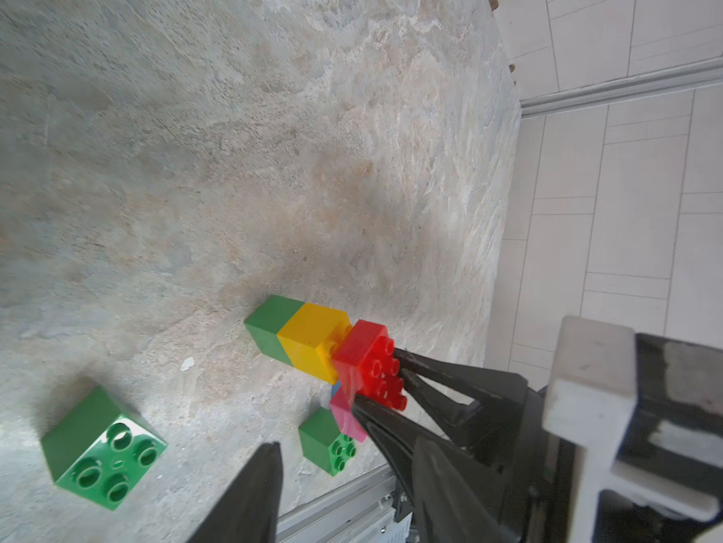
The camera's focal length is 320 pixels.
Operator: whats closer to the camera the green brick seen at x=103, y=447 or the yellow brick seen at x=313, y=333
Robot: The green brick.
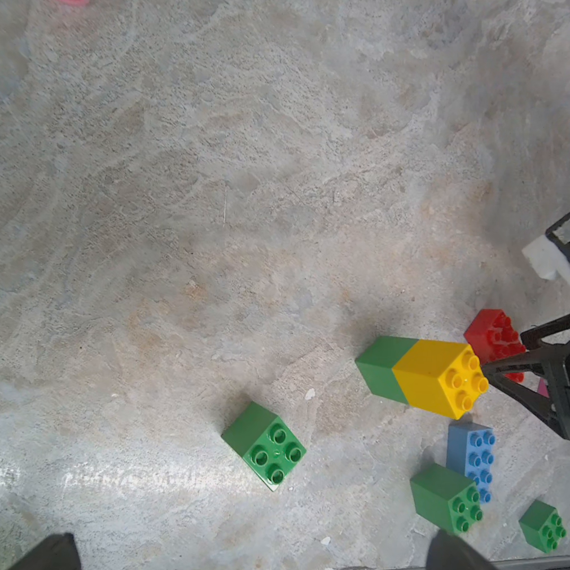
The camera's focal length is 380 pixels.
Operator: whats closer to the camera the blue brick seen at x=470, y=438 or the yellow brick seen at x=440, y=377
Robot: The yellow brick.
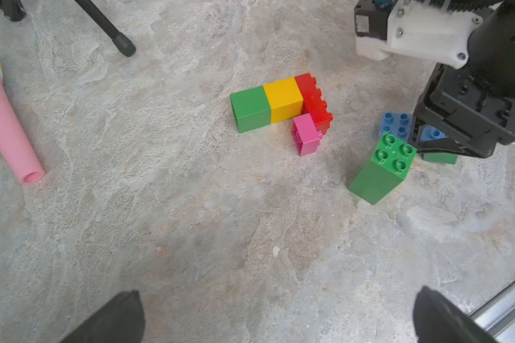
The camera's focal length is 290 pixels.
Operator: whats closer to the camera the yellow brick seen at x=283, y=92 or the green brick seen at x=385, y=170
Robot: The green brick.
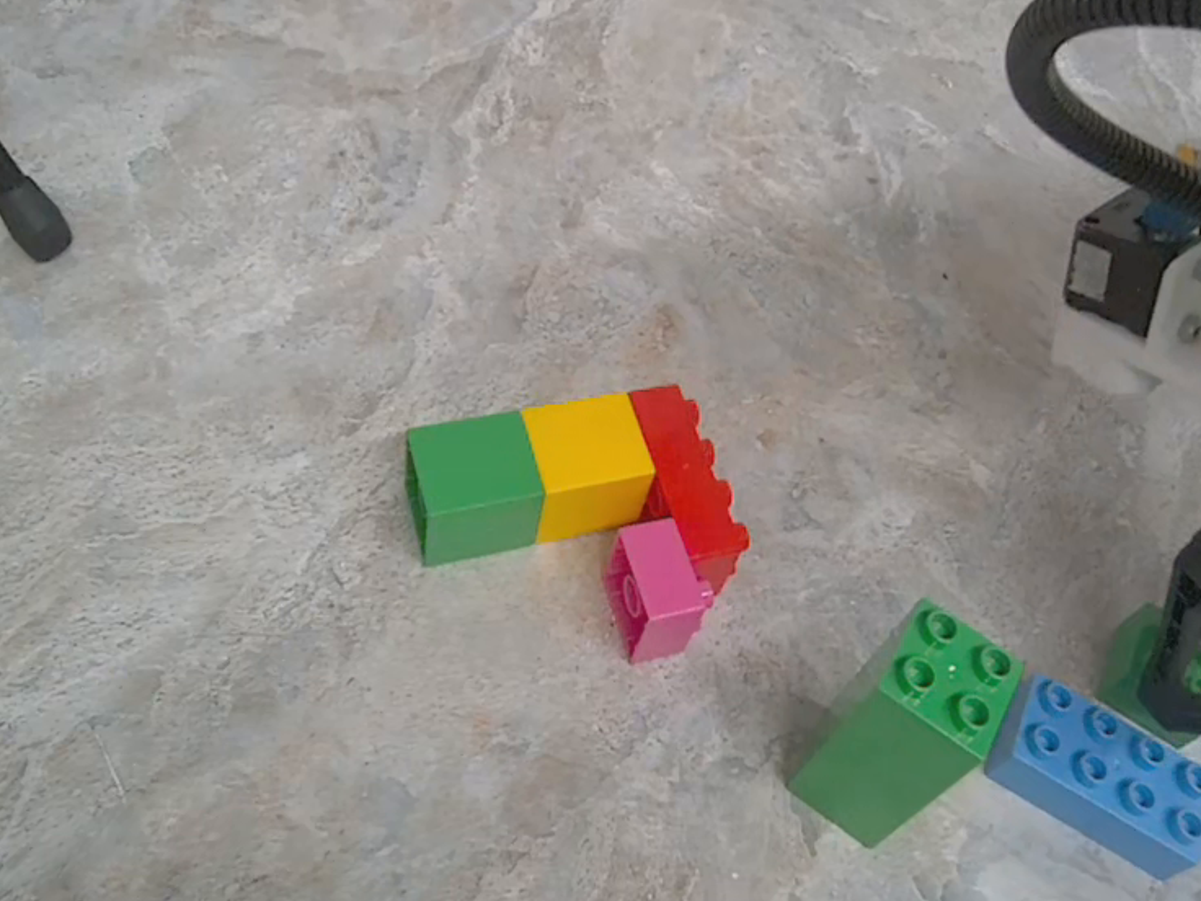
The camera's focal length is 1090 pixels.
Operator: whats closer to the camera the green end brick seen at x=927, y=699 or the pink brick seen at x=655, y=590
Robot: The green end brick.
